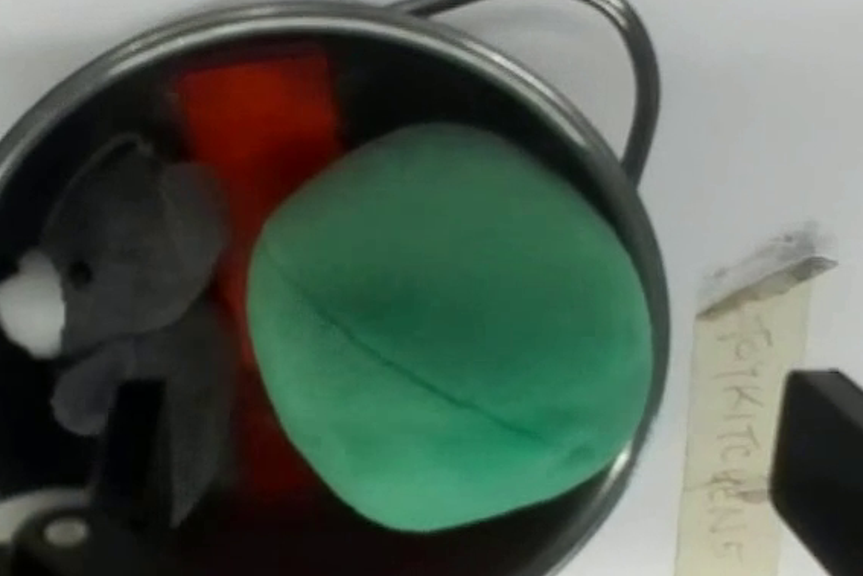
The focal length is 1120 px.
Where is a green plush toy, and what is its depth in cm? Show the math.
Position in the image: (443, 297)
Edge pixels: (359, 148), (535, 501)
Size in pixels = sqrt((535 - 359)^2 + (501 - 148)^2) = 394 px
True size: about 6.1 cm
Distance from the camera = focal length * true size / size in pixels = 1120 * 6.1 / 394 = 17.3 cm
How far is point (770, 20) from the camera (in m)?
0.214
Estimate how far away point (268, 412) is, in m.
0.220
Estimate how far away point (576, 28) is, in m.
0.216
